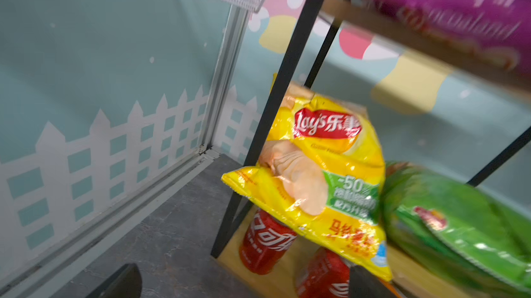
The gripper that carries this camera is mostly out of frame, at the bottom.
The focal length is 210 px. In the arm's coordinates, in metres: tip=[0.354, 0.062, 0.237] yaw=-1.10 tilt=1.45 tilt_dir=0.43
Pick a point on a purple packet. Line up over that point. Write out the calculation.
Purple packet: pixel (479, 12)
Going straight down, the gripper lands: below the image
Error right in the image ≈ 0.088 m
Error up in the image ≈ 0.081 m
Image right, in the arm's axes = (cos(yaw), sin(yaw)) = (cos(-1.10), sin(-1.10)) = (0.454, -0.891)
Image up, in the arm's axes = (-sin(yaw), cos(yaw)) = (0.891, 0.454)
Move = error right × image right + error up × image up = 0.088 × (0.454, -0.891) + 0.081 × (0.891, 0.454) = (0.112, -0.042) m
Goal = tip + move = (0.354, 0.062) + (0.112, -0.042) = (0.466, 0.020) m
Distance to move = √(0.112² + (-0.042)²) = 0.120 m
Already lined up (within 0.02 m)? 0.120 ≥ 0.02, so no
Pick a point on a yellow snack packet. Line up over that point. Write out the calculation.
Yellow snack packet: pixel (315, 180)
Going straight down, the gripper lands: below the image
Error right in the image ≈ 0.081 m
Error up in the image ≈ 0.109 m
Image right, in the arm's axes = (cos(yaw), sin(yaw)) = (cos(-1.10), sin(-1.10)) = (0.454, -0.891)
Image up, in the arm's axes = (-sin(yaw), cos(yaw)) = (0.891, 0.454)
Move = error right × image right + error up × image up = 0.081 × (0.454, -0.891) + 0.109 × (0.891, 0.454) = (0.134, -0.023) m
Goal = tip + move = (0.354, 0.062) + (0.134, -0.023) = (0.488, 0.039) m
Distance to move = √(0.134² + (-0.023)²) = 0.136 m
Already lined up (within 0.02 m)? 0.136 ≥ 0.02, so no
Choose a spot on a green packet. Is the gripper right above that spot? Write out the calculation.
Green packet: pixel (477, 244)
Going straight down, the gripper lands: below the image
Error right in the image ≈ 0.159 m
Error up in the image ≈ 0.036 m
Image right, in the arm's axes = (cos(yaw), sin(yaw)) = (cos(-1.10), sin(-1.10)) = (0.454, -0.891)
Image up, in the arm's axes = (-sin(yaw), cos(yaw)) = (0.891, 0.454)
Move = error right × image right + error up × image up = 0.159 × (0.454, -0.891) + 0.036 × (0.891, 0.454) = (0.104, -0.125) m
Goal = tip + move = (0.354, 0.062) + (0.104, -0.125) = (0.458, -0.063) m
Distance to move = √(0.104² + (-0.125)²) = 0.163 m
Lined up (within 0.02 m)? 0.163 ≥ 0.02, so no
